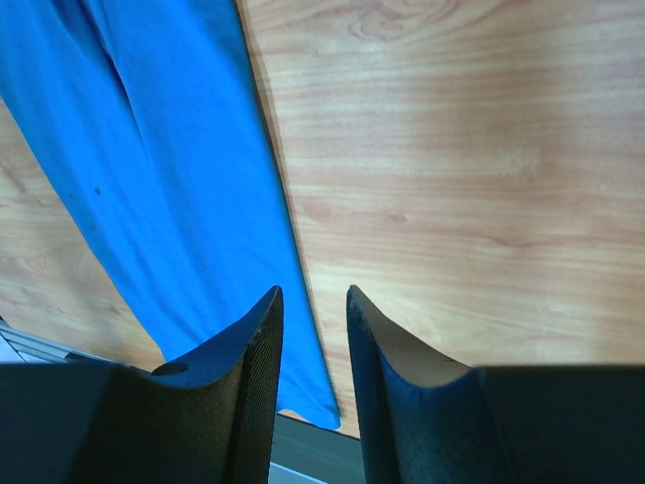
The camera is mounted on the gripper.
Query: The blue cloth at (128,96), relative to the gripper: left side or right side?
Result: left
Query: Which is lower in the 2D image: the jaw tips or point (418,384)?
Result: point (418,384)
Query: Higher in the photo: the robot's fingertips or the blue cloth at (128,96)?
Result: the blue cloth at (128,96)
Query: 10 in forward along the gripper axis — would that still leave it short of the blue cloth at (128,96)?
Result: no
